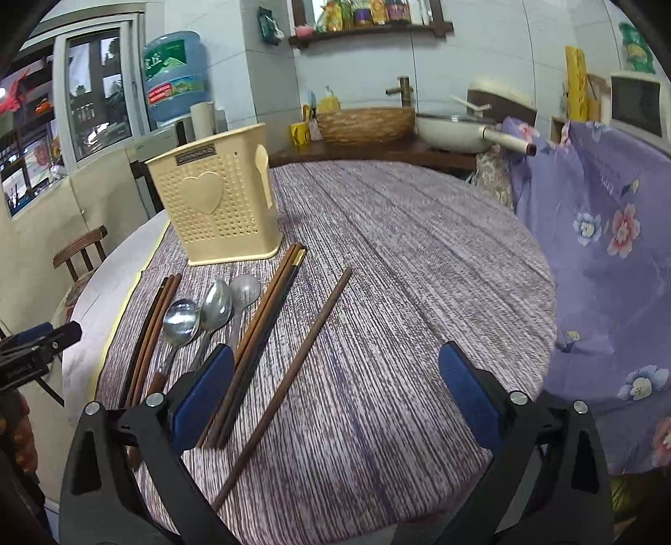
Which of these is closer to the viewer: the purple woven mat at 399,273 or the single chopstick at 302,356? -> The single chopstick
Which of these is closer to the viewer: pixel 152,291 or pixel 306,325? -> Pixel 306,325
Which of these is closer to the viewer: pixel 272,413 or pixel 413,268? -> Pixel 272,413
